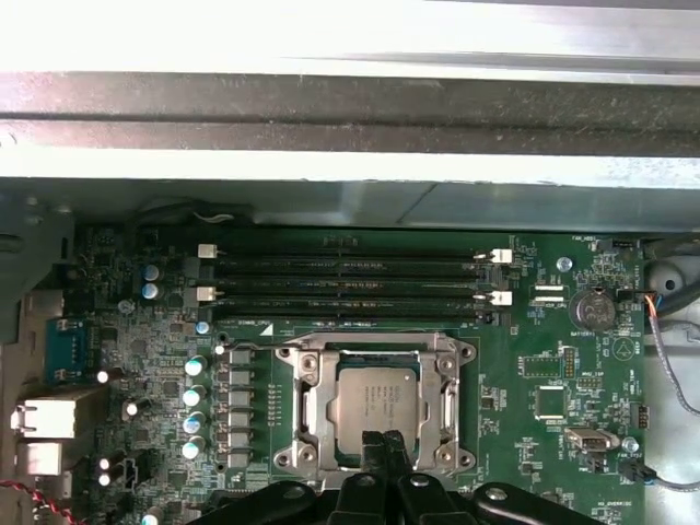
[request] depth of pixel column 665, row 155
Use inches. Round it. Number only.
[reply] 3
[request] I'm wondering how far pixel column 665, row 155 is from pixel column 574, row 61. Use inches. Round it. Number only.
[reply] 8
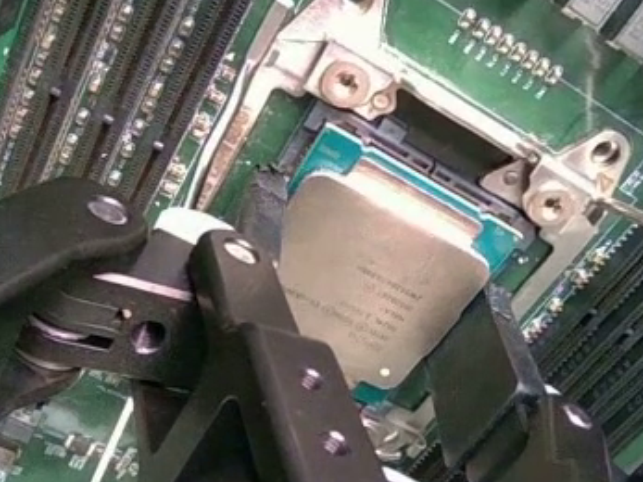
[request] depth of pixel column 410, row 395
Use inches. Round it. Number only.
[reply] 7
[request] I'm wondering how far pixel column 410, row 395 is from pixel column 89, row 340. Use inches. Round it. Number only.
[reply] 4
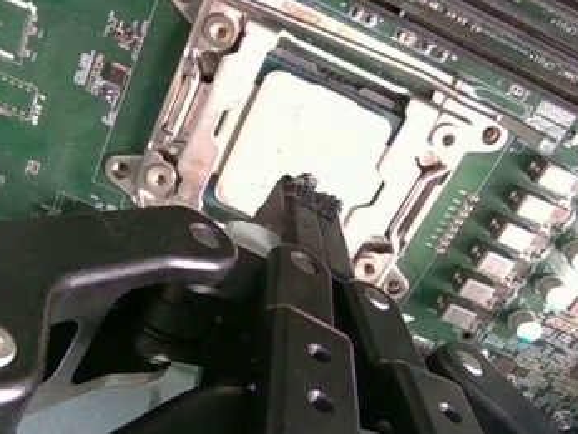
[request] depth of pixel column 475, row 409
Use inches. Round it. Number only.
[reply] 4
[request] I'm wondering how far pixel column 475, row 409 is from pixel column 354, row 340. Use inches. Round it. Number only.
[reply] 1
